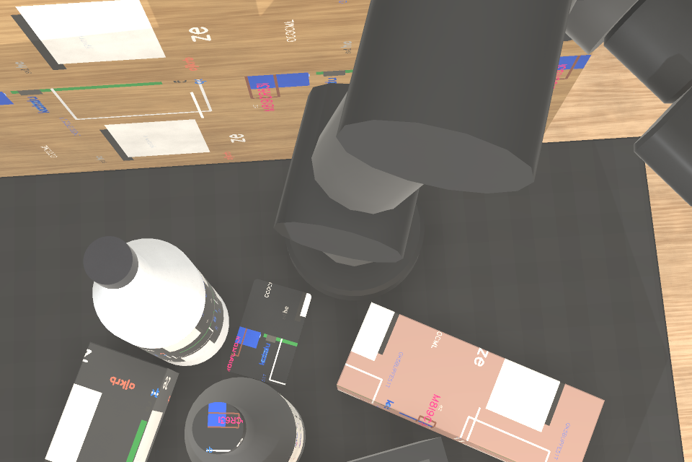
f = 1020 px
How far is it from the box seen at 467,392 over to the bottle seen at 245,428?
271 mm
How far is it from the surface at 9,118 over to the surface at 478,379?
699 mm
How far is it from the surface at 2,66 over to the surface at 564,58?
614 mm
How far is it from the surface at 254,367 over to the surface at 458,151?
488 mm
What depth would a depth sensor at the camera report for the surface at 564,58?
1153 mm
